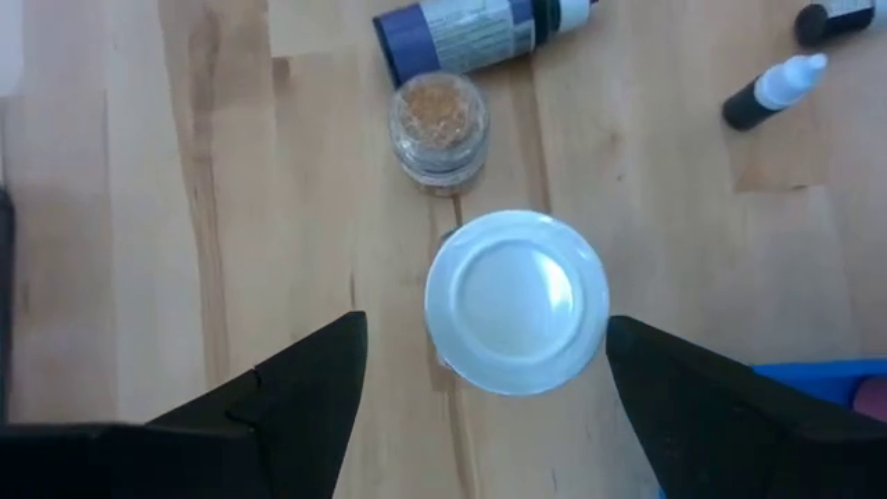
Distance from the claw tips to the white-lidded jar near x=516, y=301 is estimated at 0.4 inches.
